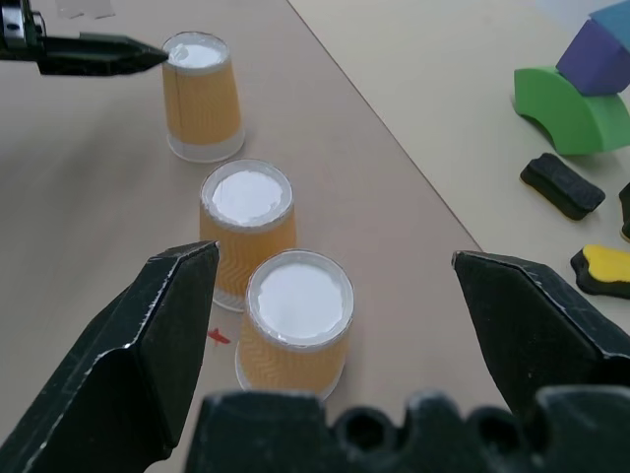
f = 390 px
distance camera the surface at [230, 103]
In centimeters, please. It's 31.8 centimeters away.
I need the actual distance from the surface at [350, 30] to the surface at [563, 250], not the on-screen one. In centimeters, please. About 38.6 centimeters.
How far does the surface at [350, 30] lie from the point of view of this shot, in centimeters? 52.5 centimeters, roughly.
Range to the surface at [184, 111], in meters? Around 0.304 meters.
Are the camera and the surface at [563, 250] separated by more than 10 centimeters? yes
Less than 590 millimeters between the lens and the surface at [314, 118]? yes
